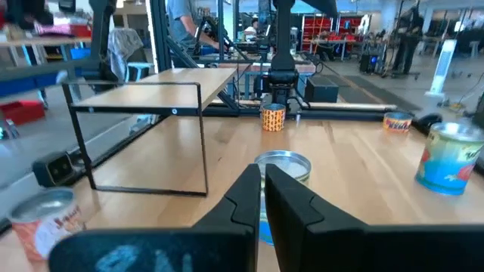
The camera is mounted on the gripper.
Which would be the incorrect pick if the instruction was 'take the one on the right in this view', the orange-labelled grey-topped can at (44, 218) or the blue-labelled can at (454, 143)? The orange-labelled grey-topped can.
If this photo were cropped to just its right half, would most of the orange-labelled grey-topped can at (44, 218) survive the crop? No.
Is the blue-labelled can at (454, 143)'s pixel x-coordinate greater than half the image width? Yes.
